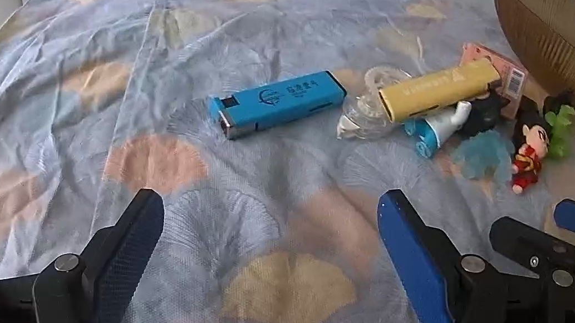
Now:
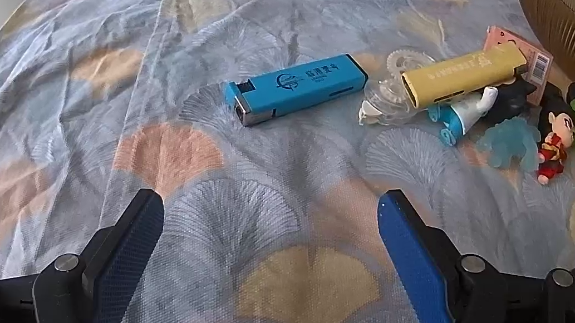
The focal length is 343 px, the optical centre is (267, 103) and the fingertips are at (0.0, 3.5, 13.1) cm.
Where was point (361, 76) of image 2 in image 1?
[340, 92]
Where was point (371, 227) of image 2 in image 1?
[348, 235]
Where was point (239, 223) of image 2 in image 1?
[223, 230]
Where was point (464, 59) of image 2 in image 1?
[439, 75]
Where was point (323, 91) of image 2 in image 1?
[303, 106]
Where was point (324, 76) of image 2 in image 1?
[304, 92]
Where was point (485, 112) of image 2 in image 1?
[460, 125]
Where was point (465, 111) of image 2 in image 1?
[440, 125]
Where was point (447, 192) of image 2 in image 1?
[422, 201]
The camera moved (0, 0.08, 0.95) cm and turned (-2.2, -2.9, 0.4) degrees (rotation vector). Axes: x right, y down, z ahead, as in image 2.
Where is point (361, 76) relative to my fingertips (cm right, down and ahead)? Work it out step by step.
In image 1: (340, 92)
Lens distortion: small
Corrected for the turn = (340, 92) rotated by (2.2, 2.9, -0.4) degrees = (358, 78)
Disparity in x = 358 - 361 = -3 px, too small to triangulate
Depth ≈ 19.4 cm
Right of the camera ≈ 5.5 cm
Down from the camera ≈ -1.6 cm
Offset = (right, down, depth) - fingertips = (5.5, -1.6, 19.4) - (0.0, 3.5, 13.1) = (5.5, -5.1, 6.3) cm
Between the fingers? no
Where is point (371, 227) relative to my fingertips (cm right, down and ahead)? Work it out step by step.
In image 1: (348, 235)
Lens distortion: too large to triangulate
Depth ≈ 14.0 cm
Right of the camera ≈ 4.6 cm
Down from the camera ≈ 5.5 cm
Offset = (right, down, depth) - fingertips = (4.6, 5.5, 14.0) - (0.0, 3.5, 13.1) = (4.6, 2.0, 0.9) cm
Between the fingers? no
